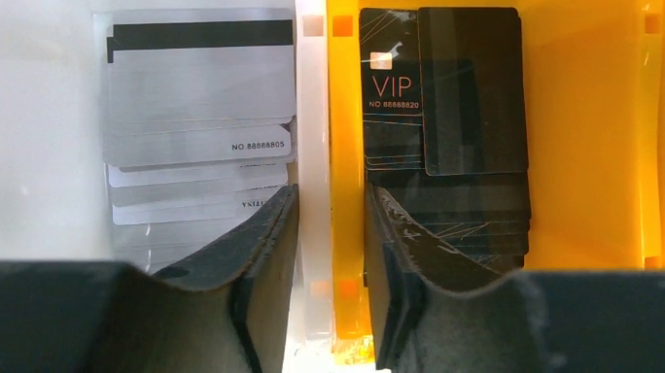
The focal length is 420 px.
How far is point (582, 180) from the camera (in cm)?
17.5
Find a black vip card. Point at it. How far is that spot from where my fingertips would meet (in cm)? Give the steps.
Where the fingertips would meet: pixel (333, 197), depth ~ 14.9 cm
Black vip card: pixel (470, 37), depth ~ 21.1 cm
Ahead = object depth - fingertip depth = 21.1 - 14.9 = 6.2 cm
Right of the fingertips ~ 6.8 cm
Down from the fingertips ~ -7.3 cm
Distance = sqrt(ahead**2 + right**2 + down**2) = sqrt(6.2**2 + 6.8**2 + (-7.3)**2) = 11.7 cm
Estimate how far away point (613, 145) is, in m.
0.158
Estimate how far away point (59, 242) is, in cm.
17.2
